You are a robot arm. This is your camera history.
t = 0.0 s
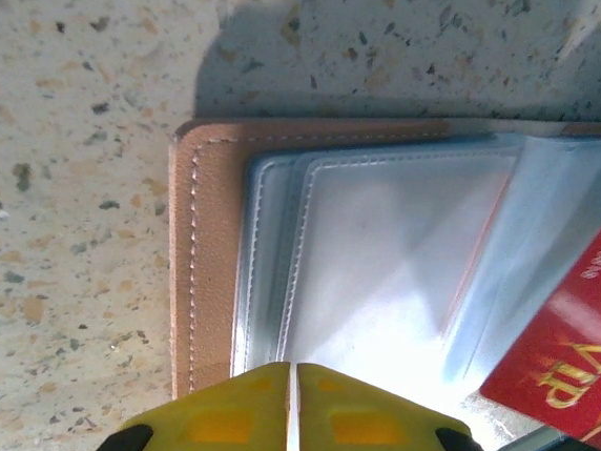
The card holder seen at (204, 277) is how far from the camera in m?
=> Along the camera's viewing axis, the card holder seen at (204, 277) is 0.077 m out.
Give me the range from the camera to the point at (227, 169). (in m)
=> In this image, the depth of the point at (227, 169) is roughly 0.068 m.
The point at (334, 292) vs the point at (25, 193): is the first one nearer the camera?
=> No
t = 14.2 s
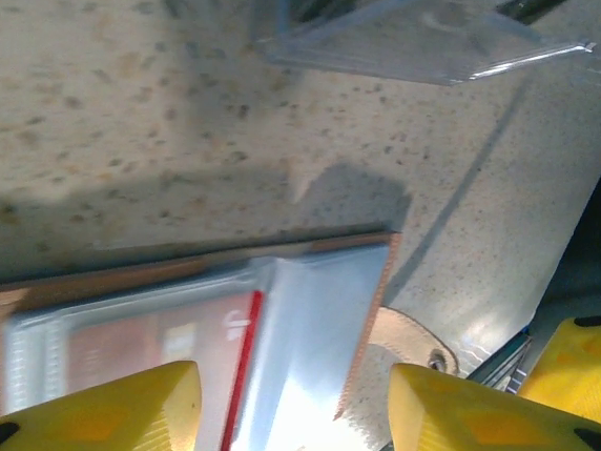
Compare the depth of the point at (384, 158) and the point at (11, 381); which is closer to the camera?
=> The point at (384, 158) and the point at (11, 381) differ in depth, and the closer of them is the point at (11, 381).
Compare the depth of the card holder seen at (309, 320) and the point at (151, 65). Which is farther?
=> Between the point at (151, 65) and the card holder seen at (309, 320), the one that lies farther from the camera is the card holder seen at (309, 320).
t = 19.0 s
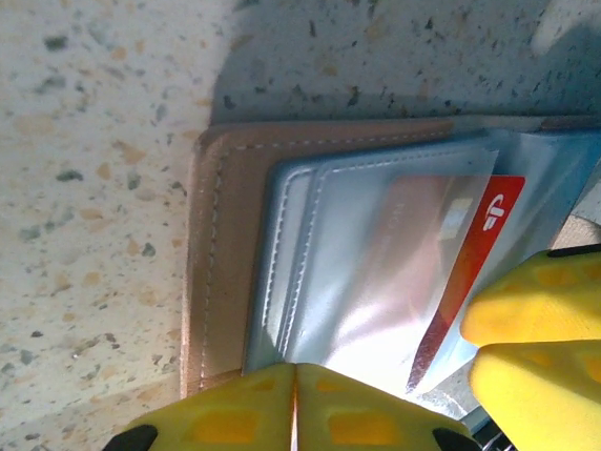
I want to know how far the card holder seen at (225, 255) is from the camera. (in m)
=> Seen from the camera, the card holder seen at (225, 255) lies at a depth of 0.069 m.
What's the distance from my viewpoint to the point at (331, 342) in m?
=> The camera sees the point at (331, 342) at a depth of 0.096 m.
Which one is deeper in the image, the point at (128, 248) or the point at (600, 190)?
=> Of the point at (600, 190) and the point at (128, 248), the more distant from the viewpoint is the point at (600, 190).
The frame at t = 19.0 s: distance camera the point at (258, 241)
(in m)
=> The camera sees the point at (258, 241) at a depth of 0.071 m.
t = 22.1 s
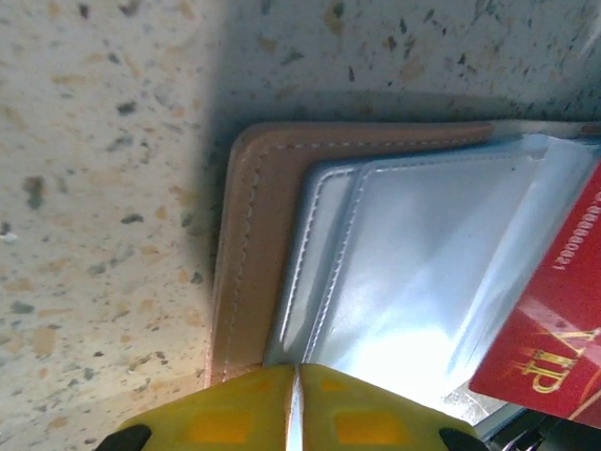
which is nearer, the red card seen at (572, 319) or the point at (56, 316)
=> Comparing how far the red card seen at (572, 319) and the point at (56, 316) are from the camera, the nearer is the point at (56, 316).
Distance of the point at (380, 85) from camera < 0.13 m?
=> Yes
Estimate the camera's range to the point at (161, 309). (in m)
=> The distance between the camera and the point at (161, 309) comes out to 0.069 m.
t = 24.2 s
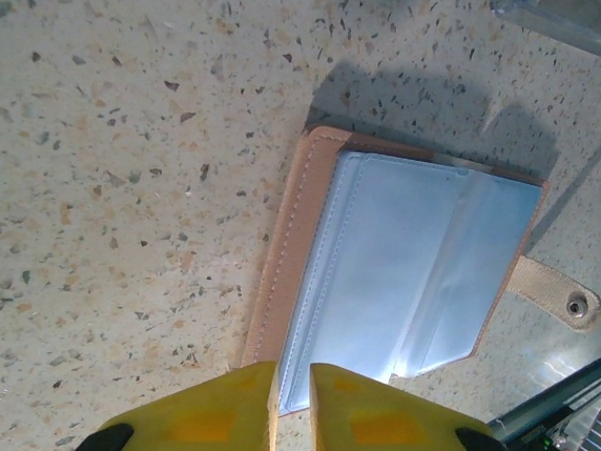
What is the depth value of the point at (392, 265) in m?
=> From the viewpoint of this photo, the point at (392, 265) is 0.145 m away.
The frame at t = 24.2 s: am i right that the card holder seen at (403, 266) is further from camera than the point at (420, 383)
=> No
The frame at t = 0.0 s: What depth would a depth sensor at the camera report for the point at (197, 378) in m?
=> From where the picture was taken, the point at (197, 378) is about 0.090 m away.
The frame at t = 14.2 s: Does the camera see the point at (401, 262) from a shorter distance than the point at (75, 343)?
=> No
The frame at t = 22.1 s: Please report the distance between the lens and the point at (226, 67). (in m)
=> The z-distance from the camera to the point at (226, 67) is 0.055 m.
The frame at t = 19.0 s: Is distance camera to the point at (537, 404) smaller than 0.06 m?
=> No
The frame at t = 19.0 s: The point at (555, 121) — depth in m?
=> The camera sees the point at (555, 121) at a depth of 0.118 m.
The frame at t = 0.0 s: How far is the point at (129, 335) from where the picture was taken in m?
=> From the lens, the point at (129, 335) is about 0.081 m away.
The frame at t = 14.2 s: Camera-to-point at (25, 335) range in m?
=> The estimated depth of the point at (25, 335) from the camera is 0.077 m.
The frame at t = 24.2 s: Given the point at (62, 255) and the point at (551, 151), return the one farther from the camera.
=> Comparing the point at (62, 255) with the point at (551, 151), the object at greater depth is the point at (551, 151).
